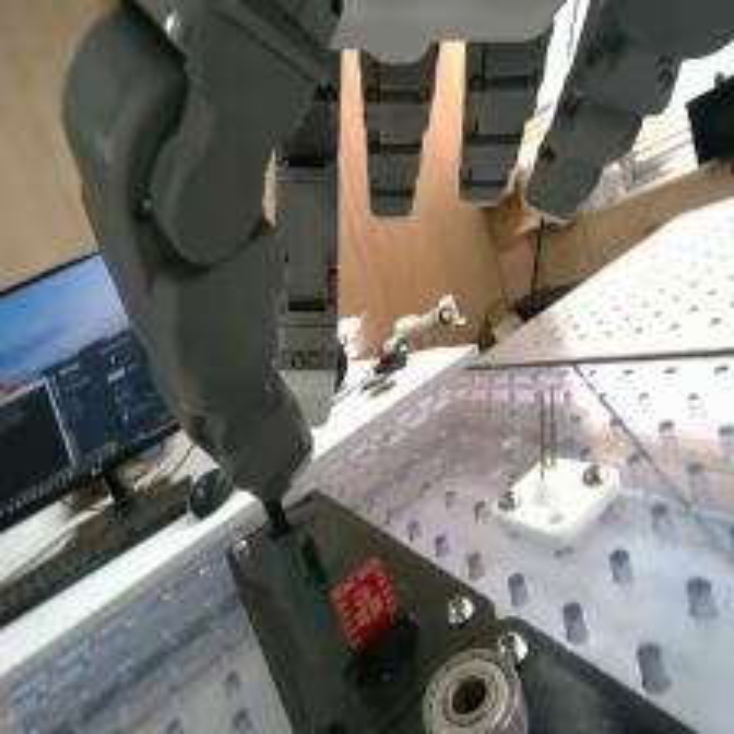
Prompt: Determine the distance from the keyboard at [106, 535] to the small red pcb board at [365, 601]. Tell me briefly.
Response: Around 31.0 in.

Prompt: Would the small red pcb board at [365, 601] make it through a 1.4 in-wide passage?
Response: yes

Prompt: What depth would a depth sensor at the camera report for the keyboard at [106, 535]? Tell me briefly.
Response: Somewhere near 30.4 in.

Prompt: Compute the depth of the small red pcb board at [365, 601] in camera coordinates. Tell me briefly.
Response: 6.0 in or so.

Prompt: How far off is the monitor at [80, 398] from whoever took this picture? Tell me briefly.
Response: That's 34.7 in.

